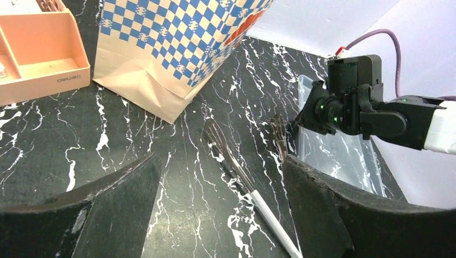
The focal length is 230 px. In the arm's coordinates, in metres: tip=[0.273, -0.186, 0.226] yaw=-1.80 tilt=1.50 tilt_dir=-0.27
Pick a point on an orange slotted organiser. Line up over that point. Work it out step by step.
Orange slotted organiser: pixel (43, 56)
Where the gripper would land: (151, 229)
Gap right in the image ≈ -0.210 m
Gap up in the image ≈ 0.223 m
Image right, in the arm's axes = (cos(yaw), sin(yaw)) = (cos(-1.80), sin(-1.80)) = (-0.227, -0.974)
Image up, in the arm's axes = (-sin(yaw), cos(yaw)) = (0.974, -0.227)
Move = gap right × image right + gap up × image up = -0.210 × (-0.227, -0.974) + 0.223 × (0.974, -0.227) = (0.265, 0.154) m
New position = tip + move = (0.273, -0.186) + (0.265, 0.154) = (0.538, -0.032) m
Length of the move = √(0.265² + 0.154²) = 0.306 m
Lined up before the move (within 0.02 m)? 0.306 ≥ 0.02, so no
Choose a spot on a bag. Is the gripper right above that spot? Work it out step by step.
Bag: pixel (168, 40)
Where the gripper would land: (151, 229)
Gap right in the image ≈ -0.044 m (measured in the arm's xy plane; from this camera angle, the point appears right of the landing spot)
Gap up in the image ≈ 0.207 m
Image right, in the arm's axes = (cos(yaw), sin(yaw)) = (cos(-1.80), sin(-1.80)) = (-0.227, -0.974)
Image up, in the arm's axes = (-sin(yaw), cos(yaw)) = (0.974, -0.227)
Move = gap right × image right + gap up × image up = -0.044 × (-0.227, -0.974) + 0.207 × (0.974, -0.227) = (0.212, -0.004) m
New position = tip + move = (0.273, -0.186) + (0.212, -0.004) = (0.485, -0.190) m
Length of the move = √(0.212² + (-0.004)²) = 0.212 m
Lined up (within 0.02 m)? 0.212 ≥ 0.02, so no
